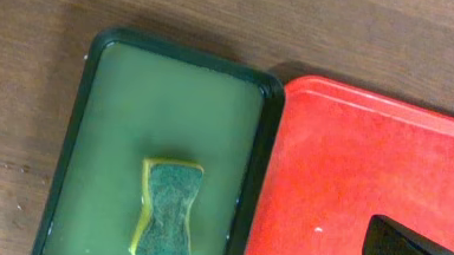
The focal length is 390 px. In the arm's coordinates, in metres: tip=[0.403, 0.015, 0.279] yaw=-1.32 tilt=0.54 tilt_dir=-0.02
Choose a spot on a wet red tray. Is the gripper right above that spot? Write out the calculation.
Wet red tray: at (373, 156)
Going straight down, the gripper lands at: (131, 154)
Error right in the image: about 0.266 m
Error up in the image: about -0.003 m
Image right, in the arm's axes = (cos(yaw), sin(yaw)) = (cos(-1.32), sin(-1.32)) = (0.248, -0.969)
Image up, in the arm's axes = (-sin(yaw), cos(yaw)) = (0.969, 0.248)
Move = error right * image right + error up * image up = 0.266 * (0.248, -0.969) + (-0.003) * (0.969, 0.248) = (0.063, -0.258) m
New position = tip + move = (0.403, 0.015) + (0.063, -0.258) = (0.466, -0.243) m
Distance to move = sqrt(0.063^2 + (-0.258)^2) = 0.266 m
Lined up (within 0.02 m)? 0.266 >= 0.02, so no
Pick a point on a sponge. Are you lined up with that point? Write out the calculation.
Sponge: at (160, 244)
Going straight down, the gripper lands at: (131, 154)
Error right in the image: about 0.027 m
Error up in the image: about -0.081 m
Image right, in the arm's axes = (cos(yaw), sin(yaw)) = (cos(-1.32), sin(-1.32)) = (0.248, -0.969)
Image up, in the arm's axes = (-sin(yaw), cos(yaw)) = (0.969, 0.248)
Move = error right * image right + error up * image up = 0.027 * (0.248, -0.969) + (-0.081) * (0.969, 0.248) = (-0.072, -0.046) m
New position = tip + move = (0.403, 0.015) + (-0.072, -0.046) = (0.331, -0.031) m
Distance to move = sqrt((-0.072)^2 + (-0.046)^2) = 0.085 m
Lined up (within 0.02 m)? 0.085 >= 0.02, so no
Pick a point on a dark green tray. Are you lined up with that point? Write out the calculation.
Dark green tray: at (273, 108)
Going straight down, the gripper lands at: (131, 154)
Error right in the image: about 0.138 m
Error up in the image: about 0.047 m
Image right, in the arm's axes = (cos(yaw), sin(yaw)) = (cos(-1.32), sin(-1.32)) = (0.248, -0.969)
Image up, in the arm's axes = (-sin(yaw), cos(yaw)) = (0.969, 0.248)
Move = error right * image right + error up * image up = 0.138 * (0.248, -0.969) + 0.047 * (0.969, 0.248) = (0.080, -0.122) m
New position = tip + move = (0.403, 0.015) + (0.080, -0.122) = (0.483, -0.107) m
Distance to move = sqrt(0.080^2 + (-0.122)^2) = 0.146 m
Lined up (within 0.02 m)? 0.146 >= 0.02, so no
